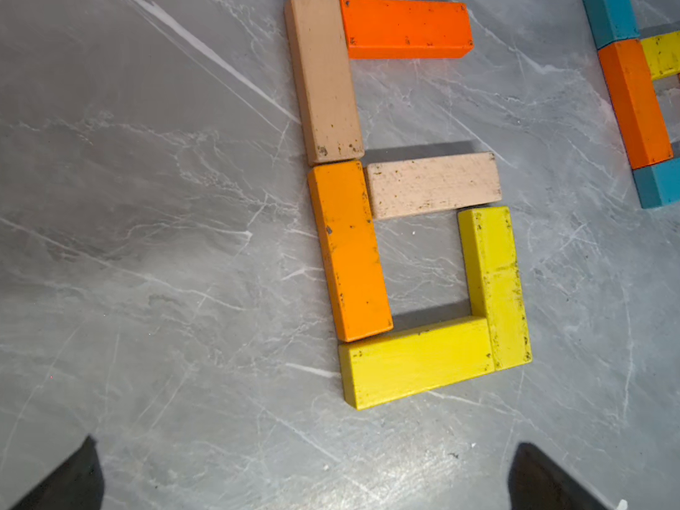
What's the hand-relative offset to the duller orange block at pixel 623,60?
right 23.3 cm, up 5.5 cm, forward 26.8 cm
